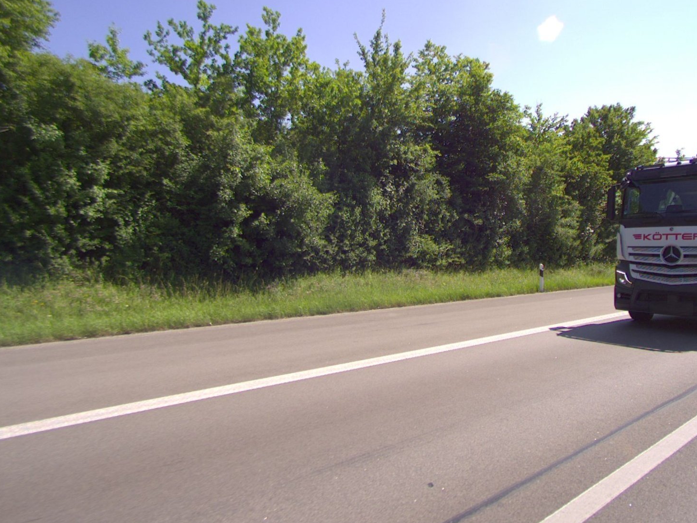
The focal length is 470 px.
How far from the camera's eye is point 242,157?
549 inches

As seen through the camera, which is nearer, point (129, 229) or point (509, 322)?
point (509, 322)

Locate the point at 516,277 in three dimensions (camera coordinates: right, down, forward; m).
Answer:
(6.40, 0.60, 17.63)

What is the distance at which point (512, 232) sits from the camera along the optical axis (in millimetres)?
22955

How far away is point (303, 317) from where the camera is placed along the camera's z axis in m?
11.0

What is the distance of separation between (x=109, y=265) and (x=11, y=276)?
6.49ft

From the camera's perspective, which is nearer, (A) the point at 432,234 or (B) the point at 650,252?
(B) the point at 650,252

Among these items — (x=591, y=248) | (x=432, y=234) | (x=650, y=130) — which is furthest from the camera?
(x=650, y=130)

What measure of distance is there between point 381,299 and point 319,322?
306cm

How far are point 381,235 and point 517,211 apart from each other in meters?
9.86

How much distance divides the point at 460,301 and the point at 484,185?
13.9m

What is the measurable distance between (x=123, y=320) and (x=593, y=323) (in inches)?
365

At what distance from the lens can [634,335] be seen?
26.6 feet

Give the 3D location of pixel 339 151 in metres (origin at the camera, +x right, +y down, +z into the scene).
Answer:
(-0.33, -4.31, 19.35)

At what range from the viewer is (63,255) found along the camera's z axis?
11211 millimetres

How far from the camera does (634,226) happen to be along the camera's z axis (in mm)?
9254

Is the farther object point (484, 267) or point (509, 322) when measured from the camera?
point (484, 267)

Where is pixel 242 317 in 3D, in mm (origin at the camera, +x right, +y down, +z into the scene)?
(-2266, 1159, 10469)

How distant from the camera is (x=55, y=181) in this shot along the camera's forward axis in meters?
11.7

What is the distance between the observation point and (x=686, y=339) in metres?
7.68

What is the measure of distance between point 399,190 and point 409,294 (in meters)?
5.48

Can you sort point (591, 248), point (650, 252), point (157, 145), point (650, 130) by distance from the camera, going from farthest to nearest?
point (650, 130)
point (591, 248)
point (157, 145)
point (650, 252)

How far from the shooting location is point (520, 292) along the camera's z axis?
1669 centimetres
